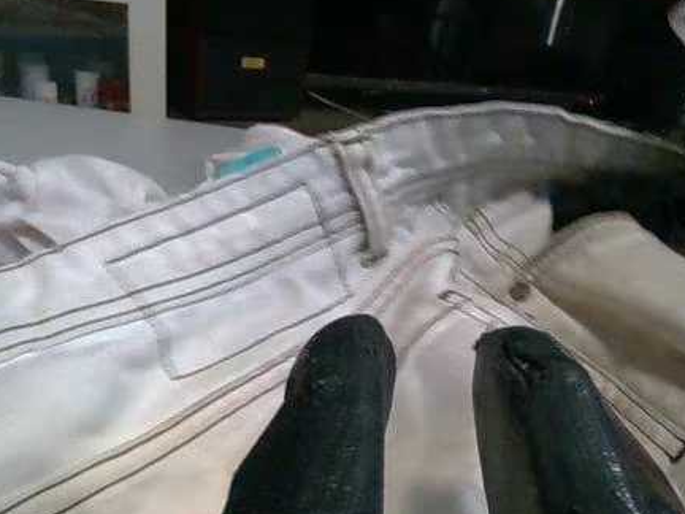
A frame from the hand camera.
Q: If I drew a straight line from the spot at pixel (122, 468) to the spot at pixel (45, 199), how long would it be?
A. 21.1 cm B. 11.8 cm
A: A.
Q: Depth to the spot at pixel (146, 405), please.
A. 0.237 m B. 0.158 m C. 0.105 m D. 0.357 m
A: B.
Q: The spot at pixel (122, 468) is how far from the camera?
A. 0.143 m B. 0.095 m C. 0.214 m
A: A.
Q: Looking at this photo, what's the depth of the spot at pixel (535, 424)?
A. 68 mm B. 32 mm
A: A.
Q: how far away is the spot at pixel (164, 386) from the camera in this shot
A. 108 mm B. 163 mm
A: B.
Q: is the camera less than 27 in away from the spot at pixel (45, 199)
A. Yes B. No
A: A.
